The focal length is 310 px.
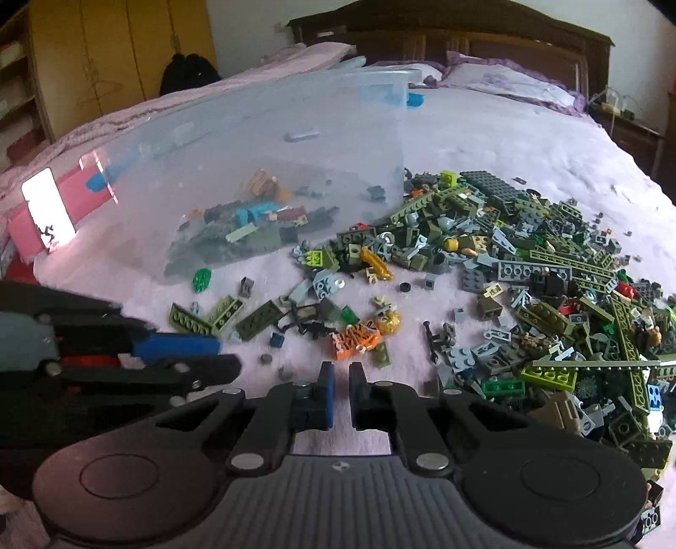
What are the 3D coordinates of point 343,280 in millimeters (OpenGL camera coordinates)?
(2, 11, -239)

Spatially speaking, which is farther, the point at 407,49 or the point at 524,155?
the point at 407,49

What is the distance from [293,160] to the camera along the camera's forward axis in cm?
22.6

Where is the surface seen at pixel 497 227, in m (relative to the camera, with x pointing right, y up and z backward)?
(0.141, 0.060, -0.253)

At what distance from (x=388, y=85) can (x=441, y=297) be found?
0.168 metres

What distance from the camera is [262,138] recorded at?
0.671 feet

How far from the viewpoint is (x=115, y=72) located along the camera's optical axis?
1423 mm

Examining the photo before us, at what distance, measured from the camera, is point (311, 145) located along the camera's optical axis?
0.729ft

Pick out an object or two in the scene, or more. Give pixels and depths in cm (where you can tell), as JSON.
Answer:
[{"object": "clear plastic bin", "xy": [253, 148]}, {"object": "dark wooden headboard", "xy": [464, 38], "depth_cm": 123.8}, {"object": "pale bedspread", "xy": [485, 135], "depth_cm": 55.2}, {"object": "pink box", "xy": [26, 236]}]

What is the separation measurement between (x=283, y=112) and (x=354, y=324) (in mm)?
157

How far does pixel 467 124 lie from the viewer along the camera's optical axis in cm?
62.3

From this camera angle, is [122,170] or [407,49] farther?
[407,49]

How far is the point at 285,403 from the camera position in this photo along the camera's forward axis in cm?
8.6

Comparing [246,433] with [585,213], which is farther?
[585,213]

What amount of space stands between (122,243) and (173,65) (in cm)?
251.3

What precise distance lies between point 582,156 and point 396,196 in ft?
1.815

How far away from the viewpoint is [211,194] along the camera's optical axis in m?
0.224

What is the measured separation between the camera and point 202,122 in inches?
6.96
